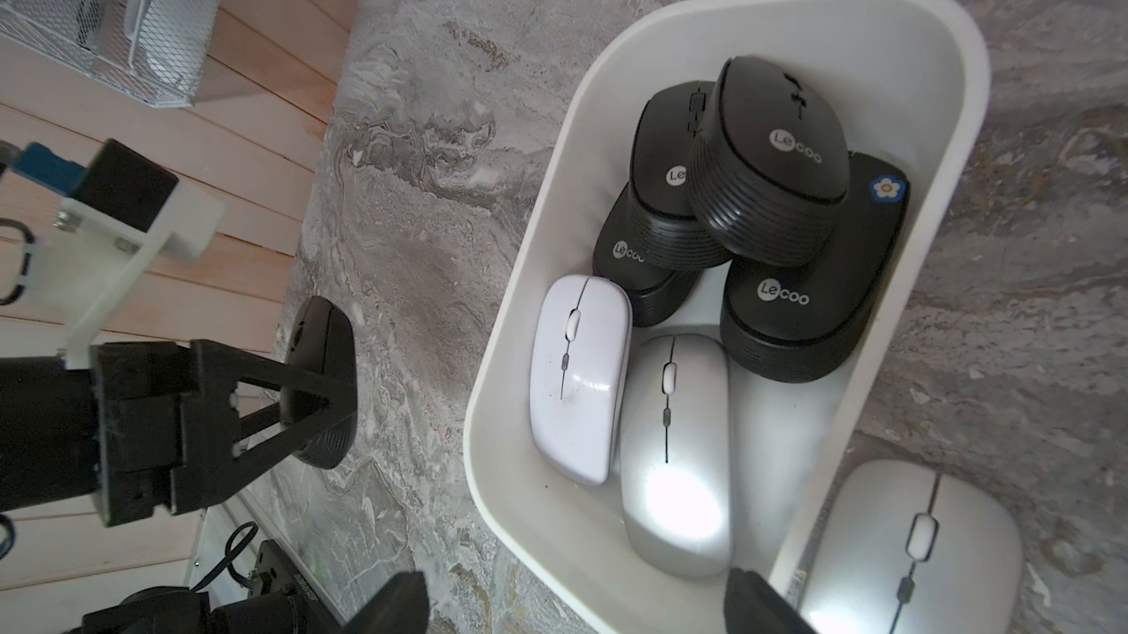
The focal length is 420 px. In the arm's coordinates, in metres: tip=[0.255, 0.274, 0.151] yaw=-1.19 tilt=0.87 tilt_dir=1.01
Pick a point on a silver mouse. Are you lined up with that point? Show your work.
Silver mouse: pixel (676, 477)
Going straight down, the gripper lands at: (730, 520)
Error right in the picture ≈ -0.023 m
Error up in the picture ≈ 0.018 m
Picture right, in the arm's axes = (cos(yaw), sin(yaw)) = (cos(-1.19), sin(-1.19)) = (0.372, -0.928)
Picture up, in the arm's axes = (-sin(yaw), cos(yaw)) = (0.928, 0.372)
Move = error right × picture right + error up × picture up = -0.023 × (0.372, -0.928) + 0.018 × (0.928, 0.372) = (0.008, 0.028) m
Goal = tip + move = (0.255, 0.274) + (0.008, 0.028) = (0.263, 0.302) m
Length of the move = √(0.008² + 0.028²) = 0.029 m
Lined up (within 0.02 m)? 0.029 ≥ 0.02, so no
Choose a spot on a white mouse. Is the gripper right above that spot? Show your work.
White mouse: pixel (584, 328)
Going straight down, the gripper lands at: (730, 520)
Error right in the picture ≈ -0.061 m
Error up in the picture ≈ 0.087 m
Picture right, in the arm's axes = (cos(yaw), sin(yaw)) = (cos(-1.19), sin(-1.19)) = (0.372, -0.928)
Picture up, in the arm's axes = (-sin(yaw), cos(yaw)) = (0.928, 0.372)
Move = error right × picture right + error up × picture up = -0.061 × (0.372, -0.928) + 0.087 × (0.928, 0.372) = (0.058, 0.089) m
Goal = tip + move = (0.255, 0.274) + (0.058, 0.089) = (0.313, 0.363) m
Length of the move = √(0.058² + 0.089²) = 0.106 m
Lined up (within 0.02 m)? 0.106 ≥ 0.02, so no
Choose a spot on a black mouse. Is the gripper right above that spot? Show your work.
Black mouse: pixel (768, 168)
Going straight down, the gripper lands at: (730, 520)
Error right in the picture ≈ 0.037 m
Error up in the picture ≈ 0.120 m
Picture right, in the arm's axes = (cos(yaw), sin(yaw)) = (cos(-1.19), sin(-1.19)) = (0.372, -0.928)
Picture up, in the arm's axes = (-sin(yaw), cos(yaw)) = (0.928, 0.372)
Move = error right × picture right + error up × picture up = 0.037 × (0.372, -0.928) + 0.120 × (0.928, 0.372) = (0.125, 0.010) m
Goal = tip + move = (0.255, 0.274) + (0.125, 0.010) = (0.380, 0.284) m
Length of the move = √(0.125² + 0.010²) = 0.125 m
Lined up (within 0.02 m)? 0.125 ≥ 0.02, so no
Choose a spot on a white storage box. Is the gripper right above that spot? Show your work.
White storage box: pixel (885, 46)
Going straight down, the gripper lands at: (730, 520)
Error right in the picture ≈ 0.076 m
Error up in the picture ≈ 0.166 m
Picture right, in the arm's axes = (cos(yaw), sin(yaw)) = (cos(-1.19), sin(-1.19)) = (0.372, -0.928)
Picture up, in the arm's axes = (-sin(yaw), cos(yaw)) = (0.928, 0.372)
Move = error right × picture right + error up × picture up = 0.076 × (0.372, -0.928) + 0.166 × (0.928, 0.372) = (0.182, -0.009) m
Goal = tip + move = (0.255, 0.274) + (0.182, -0.009) = (0.437, 0.265) m
Length of the move = √(0.182² + (-0.009)²) = 0.182 m
Lined up (within 0.02 m)? 0.182 ≥ 0.02, so no
